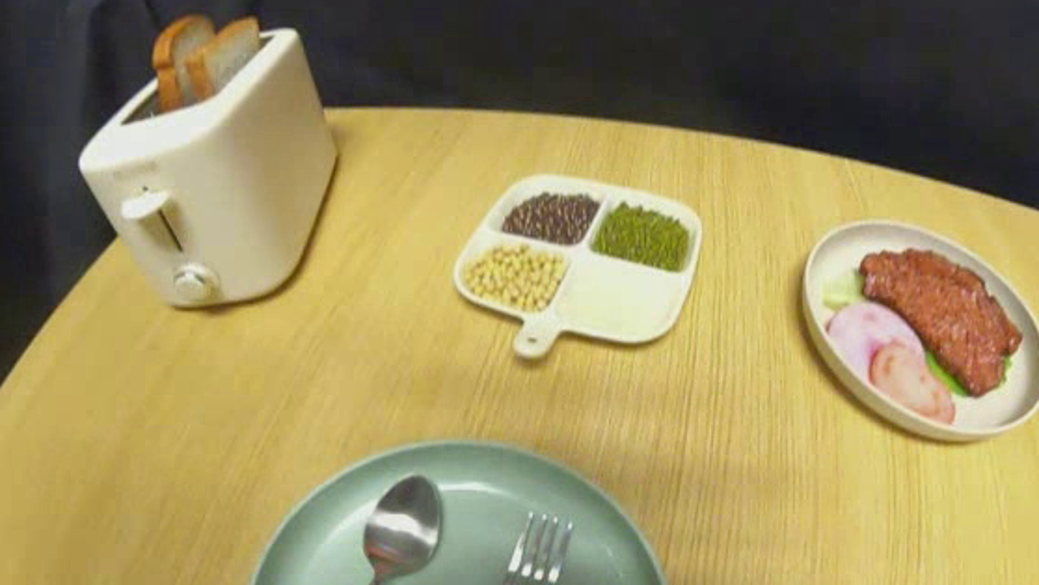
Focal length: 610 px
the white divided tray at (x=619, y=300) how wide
16.6 cm
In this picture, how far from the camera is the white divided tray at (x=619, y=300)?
40.4 cm
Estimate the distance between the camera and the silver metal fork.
29.2 cm
